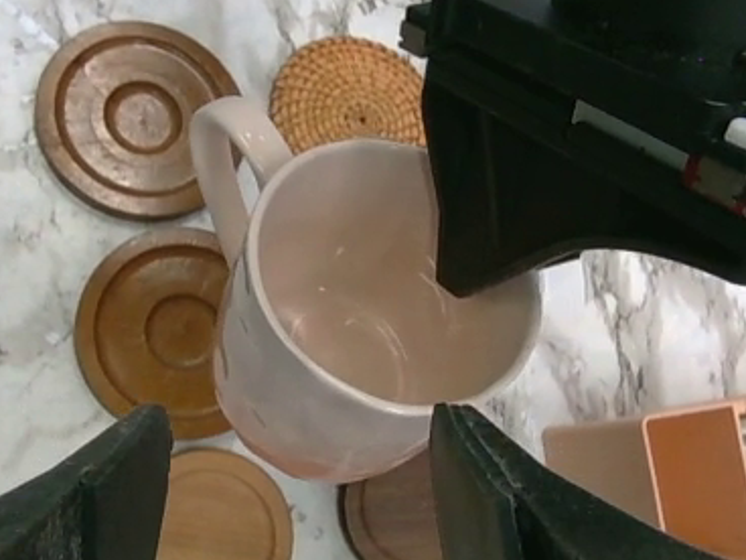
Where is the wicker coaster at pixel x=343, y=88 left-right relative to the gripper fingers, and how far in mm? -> 16 millimetres right.
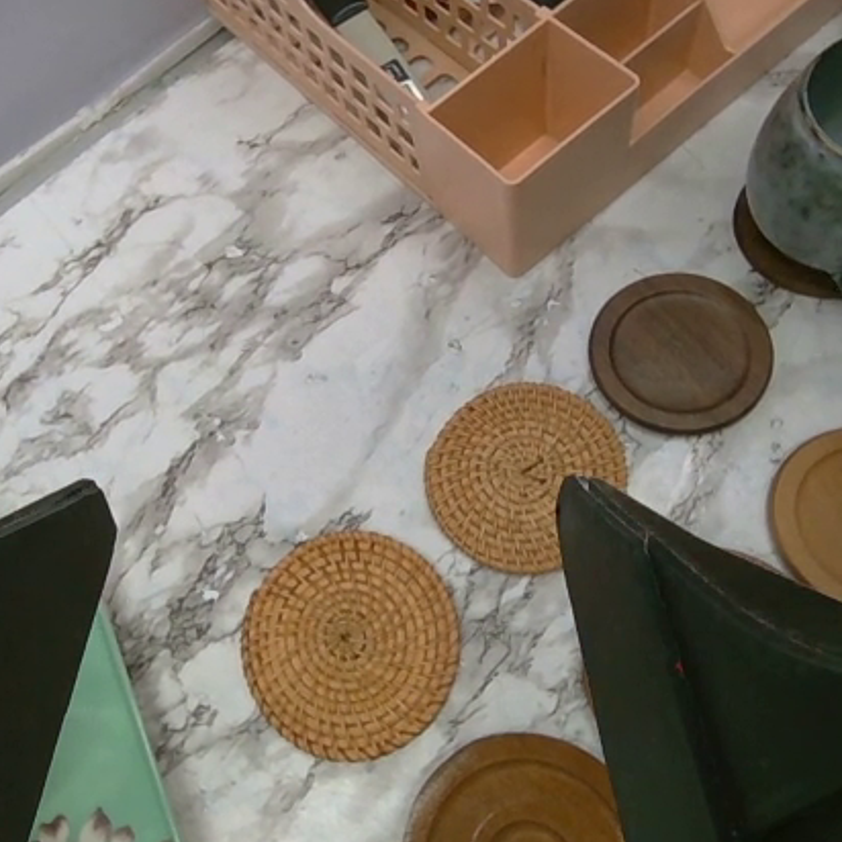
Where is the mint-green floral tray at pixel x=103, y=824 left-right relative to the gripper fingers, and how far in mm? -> 120 millimetres left.
